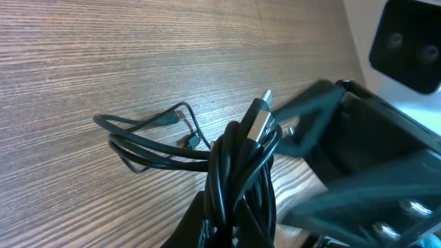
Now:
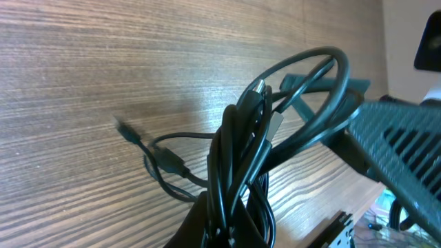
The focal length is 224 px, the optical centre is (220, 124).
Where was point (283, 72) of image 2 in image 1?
[246, 72]
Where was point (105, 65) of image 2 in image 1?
[47, 97]
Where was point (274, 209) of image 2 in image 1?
hidden
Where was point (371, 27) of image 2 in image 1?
[332, 14]
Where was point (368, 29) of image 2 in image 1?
[329, 16]
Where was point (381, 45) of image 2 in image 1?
[346, 29]
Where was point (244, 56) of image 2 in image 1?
[201, 64]
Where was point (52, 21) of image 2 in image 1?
out of view
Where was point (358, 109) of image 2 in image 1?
moved
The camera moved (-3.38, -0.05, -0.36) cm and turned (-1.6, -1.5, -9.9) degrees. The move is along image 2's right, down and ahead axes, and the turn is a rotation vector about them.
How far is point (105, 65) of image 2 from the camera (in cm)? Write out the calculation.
Match in image 1: (47, 97)
Lens distortion: small
Corrected for the turn = (47, 97) rotated by (1.6, 1.5, 9.9) degrees = (63, 63)
Shift in x = 63 - 105 = -42 px
Pixels from centre = 63 - 220 = -157 px
Depth = (focal length * move right - pixels from centre * move ahead) / shift = (224 * (-3.38) - (-157) * (-0.36)) / (-42) = (-757.12 - 56.52) / (-42) = -813.64 / (-42) = 19.4 cm
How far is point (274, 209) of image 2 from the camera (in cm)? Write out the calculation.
Match in image 1: hidden, so can't triangulate
Depth ≈ 33.2 cm
